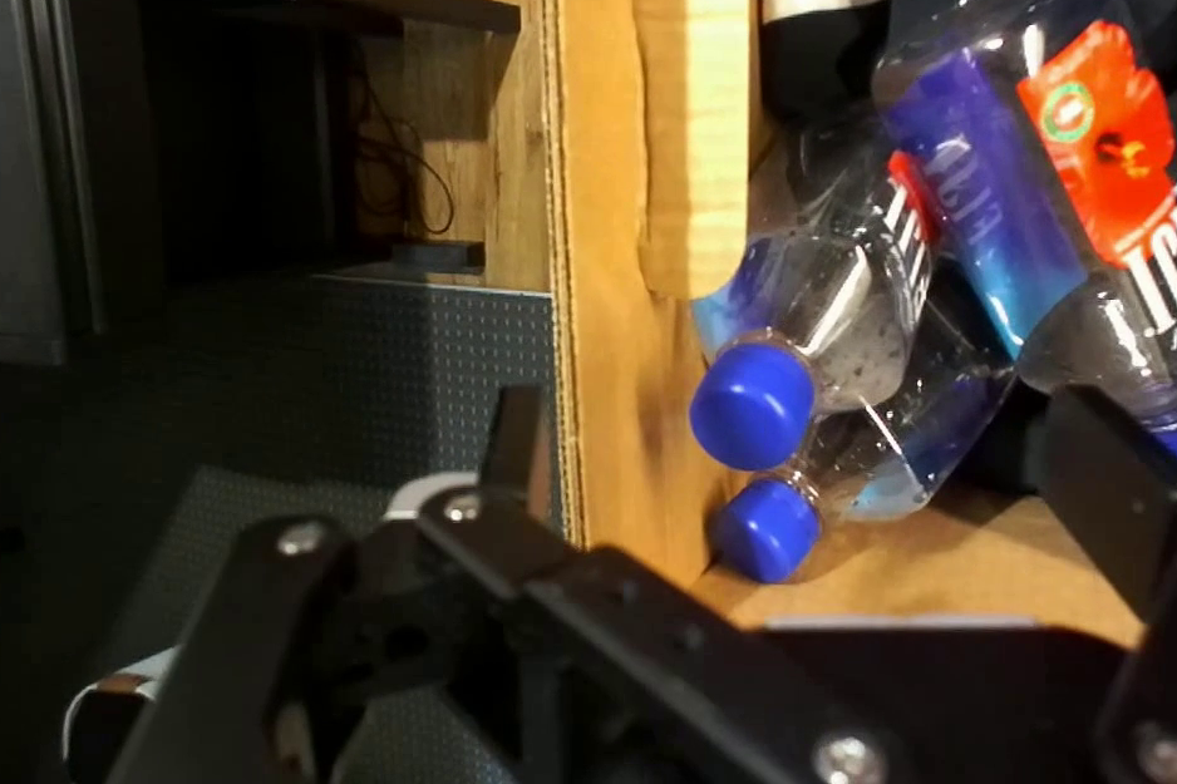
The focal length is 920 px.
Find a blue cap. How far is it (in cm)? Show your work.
Position in the image: (766, 524)
Opposite edges: (731, 566), (802, 495)
Span in pixels = √((802 − 731)² + (566 − 495)²) = 100 px
Actual span ≈ 3.3 cm
Distance = focal length × actual span / span in pixels = 920 × 3.3 / 100 = 30.4 cm
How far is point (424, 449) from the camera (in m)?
1.670
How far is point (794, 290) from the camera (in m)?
0.261
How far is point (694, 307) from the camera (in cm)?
28.6
